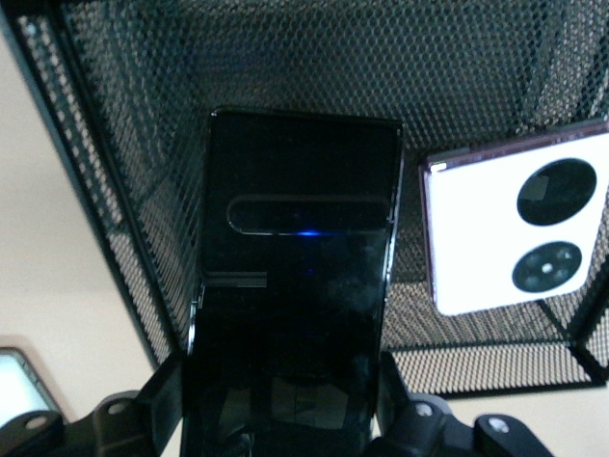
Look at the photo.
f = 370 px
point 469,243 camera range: 16.4 centimetres
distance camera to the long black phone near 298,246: 13.7 centimetres
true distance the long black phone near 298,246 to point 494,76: 21.8 centimetres
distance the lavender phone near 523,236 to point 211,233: 13.3 centimetres
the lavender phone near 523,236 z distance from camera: 16.2 centimetres
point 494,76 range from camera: 26.1 centimetres
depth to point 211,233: 13.9 centimetres
